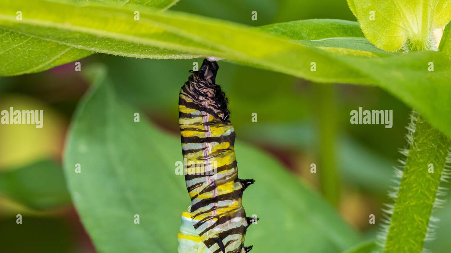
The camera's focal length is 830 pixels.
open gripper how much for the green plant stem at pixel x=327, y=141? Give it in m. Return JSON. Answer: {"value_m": 0.004}
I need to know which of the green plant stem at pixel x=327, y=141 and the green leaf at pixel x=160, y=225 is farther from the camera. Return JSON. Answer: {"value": "green plant stem"}
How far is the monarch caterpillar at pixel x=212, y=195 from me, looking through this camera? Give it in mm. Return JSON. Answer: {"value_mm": 112}
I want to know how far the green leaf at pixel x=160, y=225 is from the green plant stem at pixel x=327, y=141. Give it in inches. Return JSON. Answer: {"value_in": 2.3}
